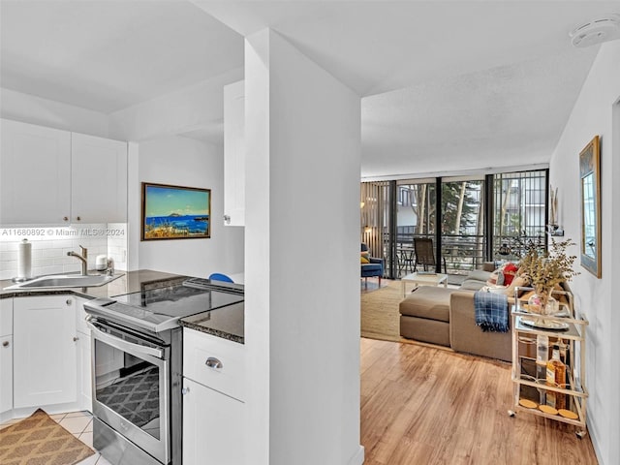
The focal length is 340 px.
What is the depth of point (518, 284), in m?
3.54
